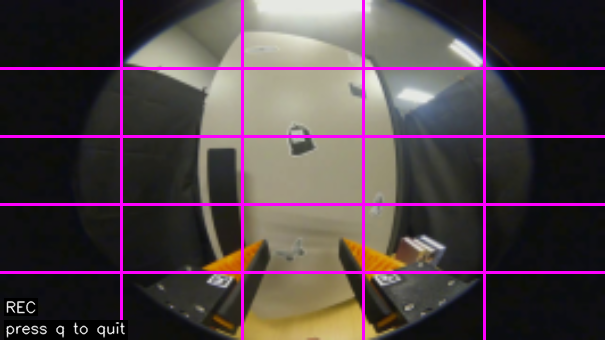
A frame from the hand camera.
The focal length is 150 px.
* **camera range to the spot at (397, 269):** 0.068 metres
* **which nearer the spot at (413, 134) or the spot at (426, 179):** the spot at (426, 179)
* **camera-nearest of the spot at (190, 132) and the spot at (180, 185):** the spot at (180, 185)
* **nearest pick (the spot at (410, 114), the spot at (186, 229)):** the spot at (186, 229)
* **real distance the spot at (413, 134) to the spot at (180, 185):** 1.848 metres
